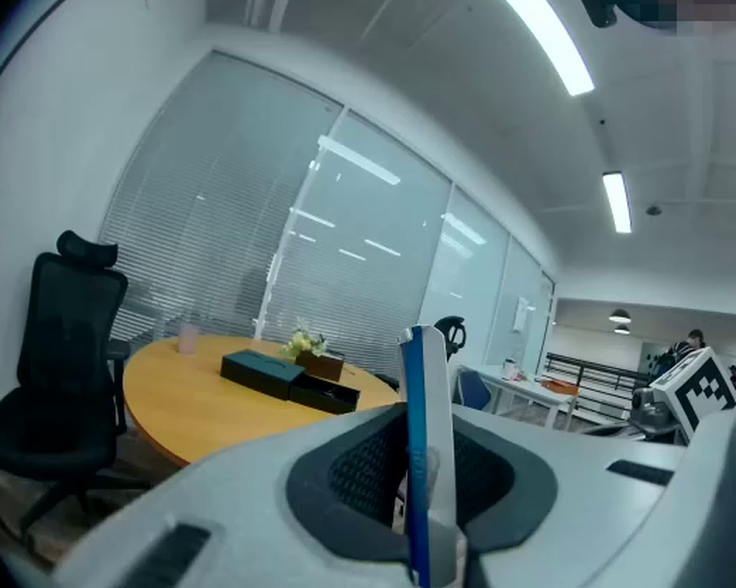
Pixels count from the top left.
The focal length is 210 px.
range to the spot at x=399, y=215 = 61.2 inches.
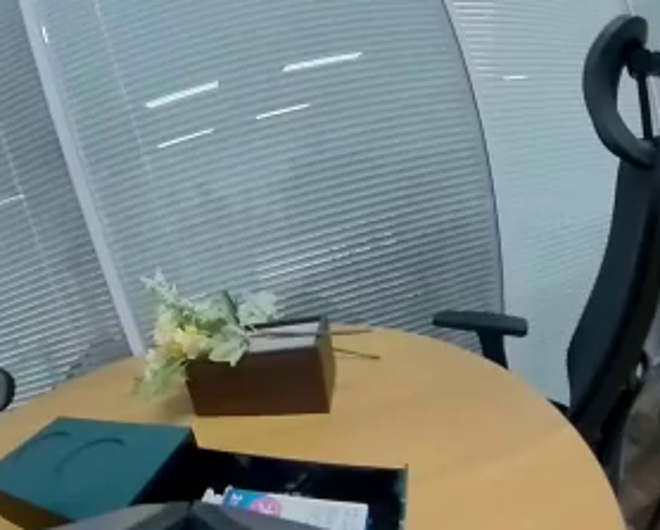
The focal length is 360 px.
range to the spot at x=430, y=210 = 41.5 inches.
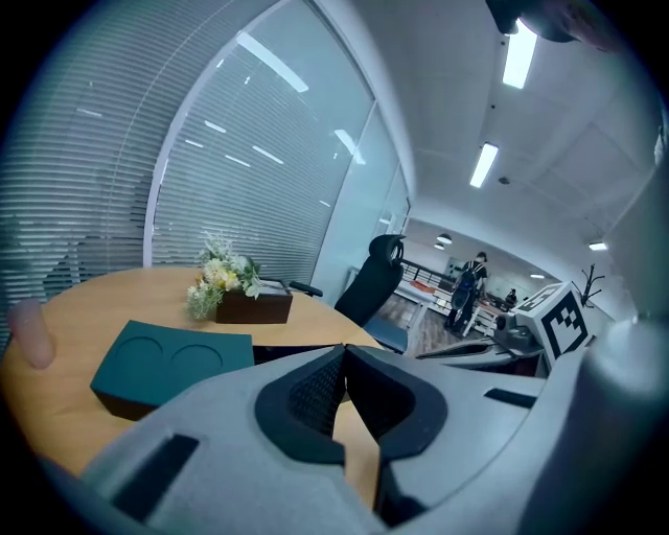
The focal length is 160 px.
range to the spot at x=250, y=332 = 14.4 inches.
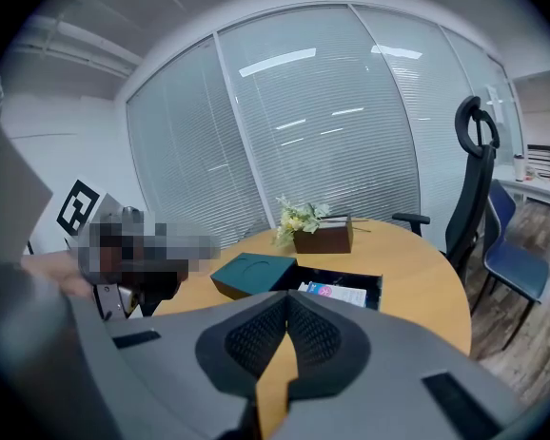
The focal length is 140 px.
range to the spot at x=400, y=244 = 14.1 inches.
